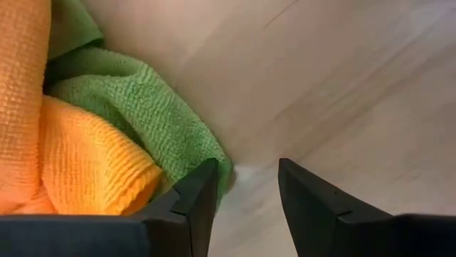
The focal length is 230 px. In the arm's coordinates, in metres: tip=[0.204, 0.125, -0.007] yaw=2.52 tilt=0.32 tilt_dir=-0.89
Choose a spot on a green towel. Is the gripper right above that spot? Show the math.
Green towel: pixel (143, 107)
Going straight down, the gripper lands at: (251, 168)
Offset right in the picture ~ -0.045 m
Offset up in the picture ~ 0.030 m
Picture right, in the arm's axes = (cos(yaw), sin(yaw)) = (cos(2.52), sin(2.52)) = (-0.813, 0.582)
Picture up, in the arm's axes = (-sin(yaw), cos(yaw)) = (-0.582, -0.813)
Move = offset right * picture right + offset up * picture up = -0.045 * (-0.813, 0.582) + 0.030 * (-0.582, -0.813) = (0.019, -0.051) m
Goal = tip + move = (0.204, 0.125) + (0.019, -0.051) = (0.223, 0.074) m
Distance to move = sqrt(0.019**2 + (-0.051)**2) = 0.054 m
Lined up (within 0.02 m)? 0.054 >= 0.02, so no
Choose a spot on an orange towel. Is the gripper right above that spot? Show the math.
Orange towel: pixel (86, 164)
Going straight down, the gripper lands at: (251, 168)
Offset right in the picture ~ -0.062 m
Offset up in the picture ~ 0.010 m
Picture right, in the arm's axes = (cos(yaw), sin(yaw)) = (cos(2.52), sin(2.52)) = (-0.813, 0.582)
Picture up, in the arm's axes = (-sin(yaw), cos(yaw)) = (-0.582, -0.813)
Move = offset right * picture right + offset up * picture up = -0.062 * (-0.813, 0.582) + 0.010 * (-0.582, -0.813) = (0.045, -0.044) m
Goal = tip + move = (0.204, 0.125) + (0.045, -0.044) = (0.249, 0.081) m
Distance to move = sqrt(0.045**2 + (-0.044)**2) = 0.063 m
Lined up (within 0.02 m)? 0.063 >= 0.02, so no
